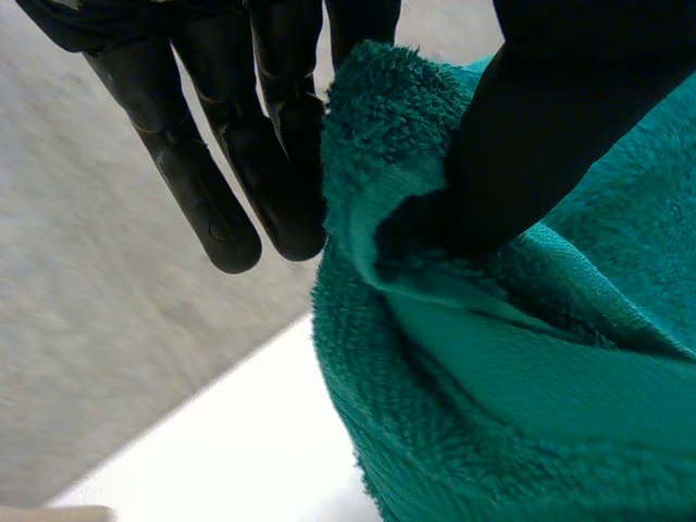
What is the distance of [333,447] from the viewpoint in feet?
1.00

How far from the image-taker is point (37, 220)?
0.50 m

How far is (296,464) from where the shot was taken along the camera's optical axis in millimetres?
309

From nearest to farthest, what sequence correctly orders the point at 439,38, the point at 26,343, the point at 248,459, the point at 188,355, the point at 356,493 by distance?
the point at 356,493, the point at 248,459, the point at 26,343, the point at 188,355, the point at 439,38

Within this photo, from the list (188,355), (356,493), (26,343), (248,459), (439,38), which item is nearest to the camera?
(356,493)

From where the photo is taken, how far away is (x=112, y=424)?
0.53 m

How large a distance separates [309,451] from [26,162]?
1.545ft

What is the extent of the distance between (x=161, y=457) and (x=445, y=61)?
0.85m

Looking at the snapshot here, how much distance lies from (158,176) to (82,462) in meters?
0.37

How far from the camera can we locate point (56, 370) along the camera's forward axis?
49.8 cm

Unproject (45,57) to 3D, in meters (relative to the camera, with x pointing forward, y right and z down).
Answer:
(0.512, -0.368, -0.252)

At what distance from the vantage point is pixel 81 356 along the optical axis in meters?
0.51

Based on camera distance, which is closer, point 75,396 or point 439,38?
point 75,396

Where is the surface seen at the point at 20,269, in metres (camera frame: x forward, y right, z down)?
(0.487, -0.379, 0.005)

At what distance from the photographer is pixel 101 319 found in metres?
0.53

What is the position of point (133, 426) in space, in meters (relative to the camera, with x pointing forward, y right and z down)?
(0.536, -0.273, 0.205)

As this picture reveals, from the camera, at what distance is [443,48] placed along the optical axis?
87.2 centimetres

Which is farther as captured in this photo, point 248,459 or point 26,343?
point 26,343

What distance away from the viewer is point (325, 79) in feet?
2.36

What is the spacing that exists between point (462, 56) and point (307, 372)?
771 millimetres

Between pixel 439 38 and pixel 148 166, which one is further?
pixel 439 38

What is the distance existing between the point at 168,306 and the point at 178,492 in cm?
27.1

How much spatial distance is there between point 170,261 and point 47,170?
176 mm
